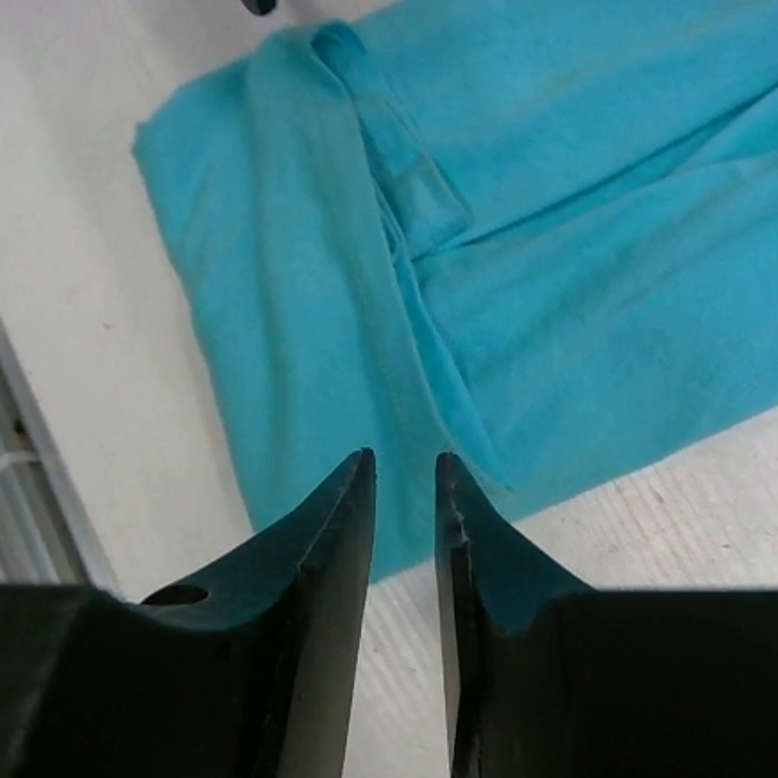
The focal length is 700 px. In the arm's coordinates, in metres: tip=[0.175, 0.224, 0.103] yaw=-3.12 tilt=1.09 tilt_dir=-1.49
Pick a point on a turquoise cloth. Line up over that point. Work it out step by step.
Turquoise cloth: pixel (553, 217)
Where the gripper would land: (443, 493)
Error right in the image ≈ 0.038 m
Error up in the image ≈ 0.091 m
Image right, in the arm's axes = (cos(yaw), sin(yaw)) = (cos(-3.12), sin(-3.12)) = (-1.000, -0.022)
Image up, in the arm's axes = (-sin(yaw), cos(yaw)) = (0.022, -1.000)
Move = error right * image right + error up * image up = 0.038 * (-1.000, -0.022) + 0.091 * (0.022, -1.000) = (-0.036, -0.092) m
Goal = tip + move = (0.175, 0.224) + (-0.036, -0.092) = (0.139, 0.132) m
Distance to move = sqrt((-0.036)^2 + (-0.092)^2) = 0.099 m
Lined up already (within 0.02 m)? 0.099 >= 0.02, so no
